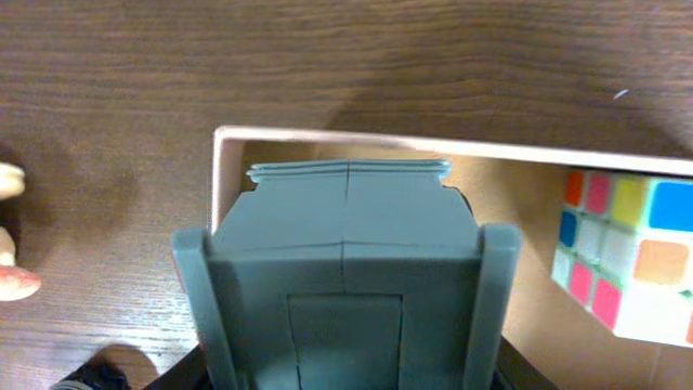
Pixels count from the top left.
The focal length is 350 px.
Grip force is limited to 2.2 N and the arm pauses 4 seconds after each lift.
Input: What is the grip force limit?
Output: The grip force limit is 2.2 N.
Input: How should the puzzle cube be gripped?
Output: Squarely on two opposite faces
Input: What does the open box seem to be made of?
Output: The box seems to be made of cardboard.
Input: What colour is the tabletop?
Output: Dark brown
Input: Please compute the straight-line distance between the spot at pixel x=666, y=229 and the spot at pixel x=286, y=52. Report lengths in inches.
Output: 7.0 inches
